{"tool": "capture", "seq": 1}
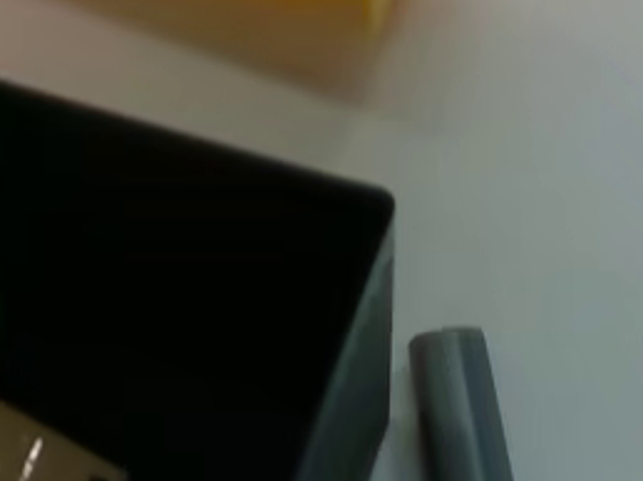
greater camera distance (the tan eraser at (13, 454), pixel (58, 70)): Pixel (58, 70)
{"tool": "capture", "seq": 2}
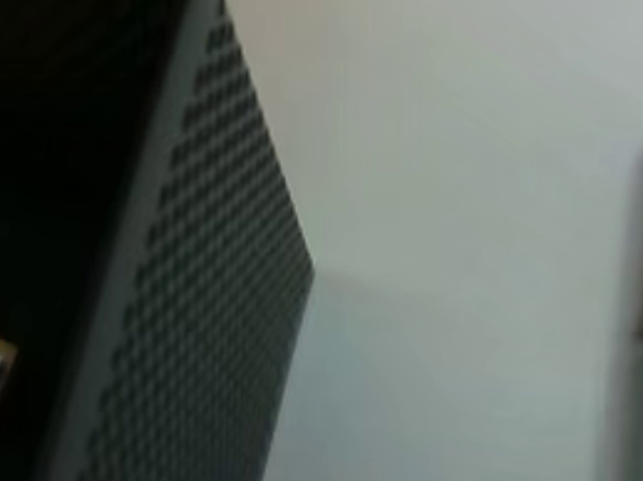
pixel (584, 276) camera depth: 21.1 cm
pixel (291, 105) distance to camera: 22.0 cm
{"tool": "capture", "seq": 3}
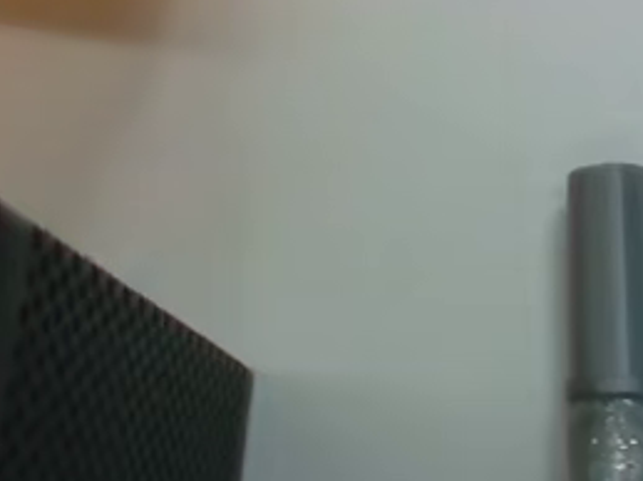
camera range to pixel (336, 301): 22.2 cm
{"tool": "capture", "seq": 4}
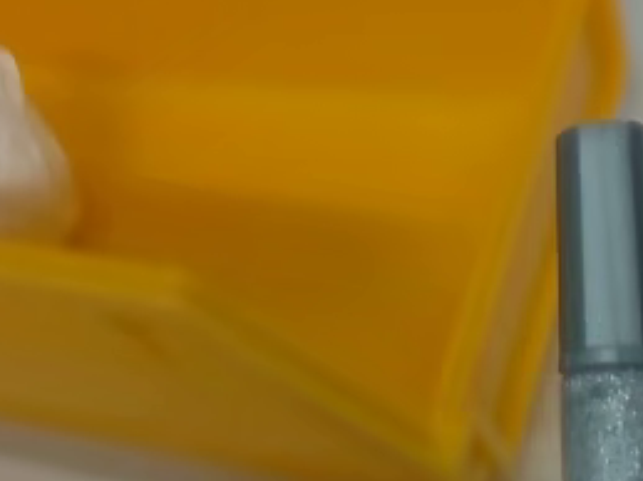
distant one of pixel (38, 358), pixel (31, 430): Pixel (31, 430)
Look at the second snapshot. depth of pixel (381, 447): 20.8 cm
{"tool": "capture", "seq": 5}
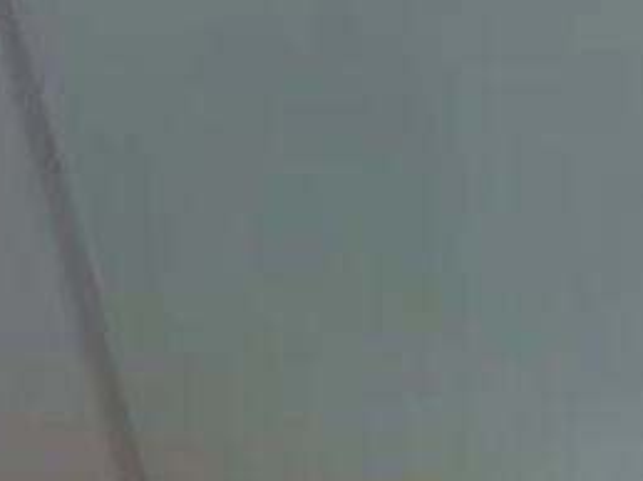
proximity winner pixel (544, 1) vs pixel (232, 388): Pixel (232, 388)
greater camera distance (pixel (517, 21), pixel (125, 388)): Pixel (517, 21)
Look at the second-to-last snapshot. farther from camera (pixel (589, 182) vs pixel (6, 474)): Pixel (6, 474)
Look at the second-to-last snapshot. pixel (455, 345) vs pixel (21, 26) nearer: Pixel (455, 345)
